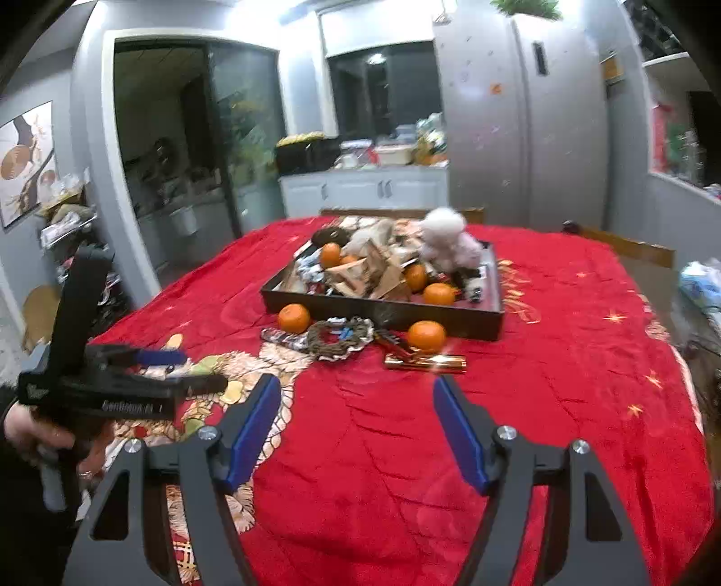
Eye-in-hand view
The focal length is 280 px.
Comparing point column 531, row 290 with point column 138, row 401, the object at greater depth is point column 531, row 290.
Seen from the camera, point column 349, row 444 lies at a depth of 20.3 centimeters.
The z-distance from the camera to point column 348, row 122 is 216.1 centimeters.
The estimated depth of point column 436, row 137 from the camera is 156.1 centimeters.
